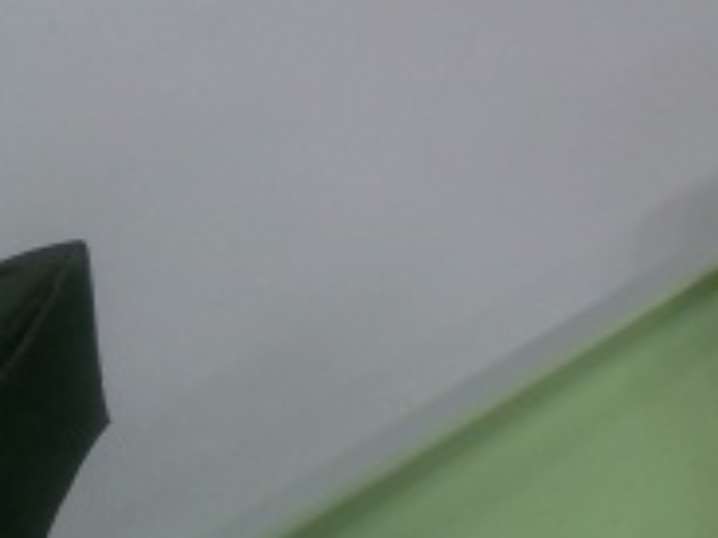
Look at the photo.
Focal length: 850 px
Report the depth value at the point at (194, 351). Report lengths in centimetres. Maybe 21.0 centimetres.
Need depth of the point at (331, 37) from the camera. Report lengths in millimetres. Approximately 301 millimetres.
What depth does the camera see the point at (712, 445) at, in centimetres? About 22.2 centimetres.
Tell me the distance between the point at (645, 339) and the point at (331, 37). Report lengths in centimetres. Around 14.9 centimetres.
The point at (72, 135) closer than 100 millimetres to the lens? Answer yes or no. no
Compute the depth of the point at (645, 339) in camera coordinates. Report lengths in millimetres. It's roughly 237 millimetres from the lens.
